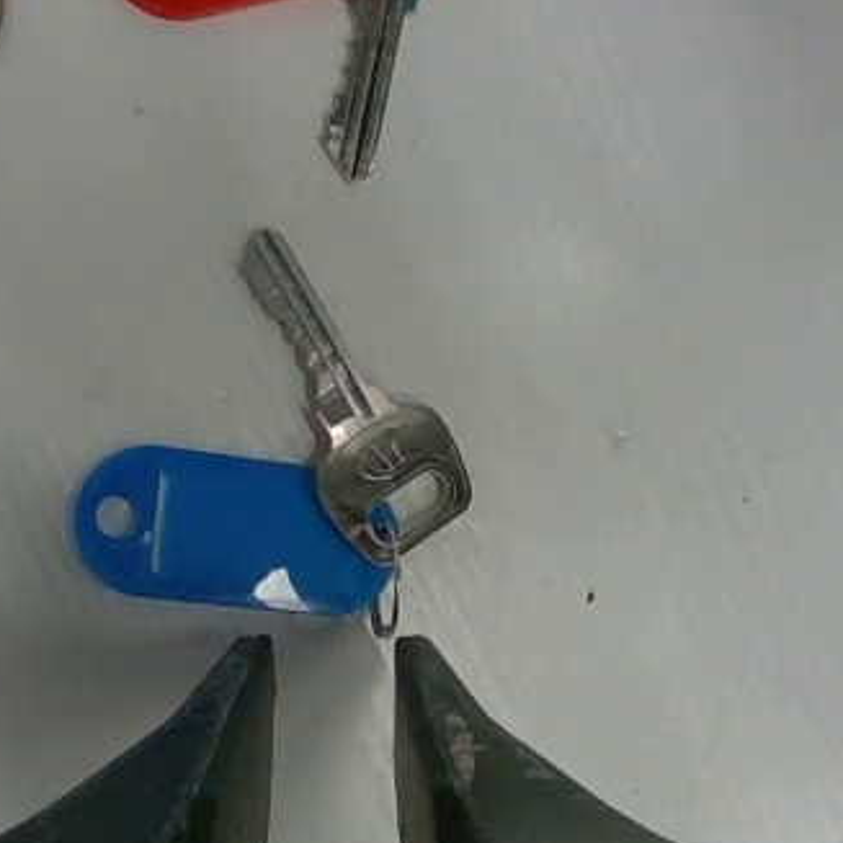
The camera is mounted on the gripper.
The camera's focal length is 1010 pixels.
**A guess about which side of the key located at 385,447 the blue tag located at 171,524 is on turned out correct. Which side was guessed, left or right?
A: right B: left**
B

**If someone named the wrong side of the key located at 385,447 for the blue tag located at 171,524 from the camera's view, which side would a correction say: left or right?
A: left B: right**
A

